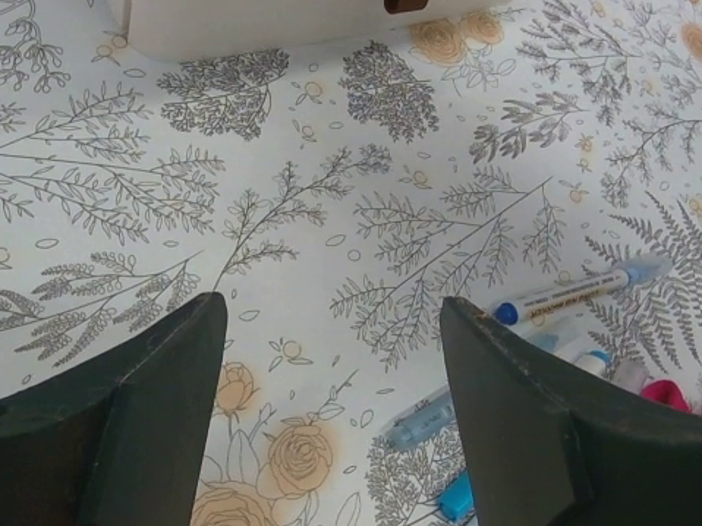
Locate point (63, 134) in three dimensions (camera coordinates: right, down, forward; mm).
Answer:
(-121, -54, 237)

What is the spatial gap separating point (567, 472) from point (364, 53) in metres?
0.283

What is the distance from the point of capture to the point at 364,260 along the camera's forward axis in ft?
0.905

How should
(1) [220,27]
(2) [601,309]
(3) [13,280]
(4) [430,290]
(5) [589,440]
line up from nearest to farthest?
(5) [589,440]
(3) [13,280]
(1) [220,27]
(4) [430,290]
(2) [601,309]

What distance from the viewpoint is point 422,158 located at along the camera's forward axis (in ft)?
1.014

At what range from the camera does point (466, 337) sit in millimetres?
125

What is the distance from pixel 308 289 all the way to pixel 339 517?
95mm

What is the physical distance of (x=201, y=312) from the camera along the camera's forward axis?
128 mm

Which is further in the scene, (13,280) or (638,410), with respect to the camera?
(13,280)

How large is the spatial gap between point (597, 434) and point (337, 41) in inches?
11.26

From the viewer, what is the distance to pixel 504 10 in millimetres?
376

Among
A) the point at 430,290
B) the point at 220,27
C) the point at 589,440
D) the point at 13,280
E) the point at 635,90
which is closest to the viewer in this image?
the point at 589,440

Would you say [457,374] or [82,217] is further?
[82,217]

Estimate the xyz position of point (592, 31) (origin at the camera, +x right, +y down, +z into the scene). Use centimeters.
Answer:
(17.4, -16.7, 40.8)

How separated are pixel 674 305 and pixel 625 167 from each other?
0.092 m

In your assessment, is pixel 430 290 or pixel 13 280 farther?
pixel 430 290

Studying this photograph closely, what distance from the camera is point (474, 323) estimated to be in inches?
4.81

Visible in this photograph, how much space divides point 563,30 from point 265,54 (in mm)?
226

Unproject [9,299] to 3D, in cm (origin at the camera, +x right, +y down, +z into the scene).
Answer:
(-12.7, 1.4, 21.0)

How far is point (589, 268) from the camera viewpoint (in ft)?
1.094

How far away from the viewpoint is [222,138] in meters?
0.265

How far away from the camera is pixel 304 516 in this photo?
229mm

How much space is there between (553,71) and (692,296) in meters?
0.168
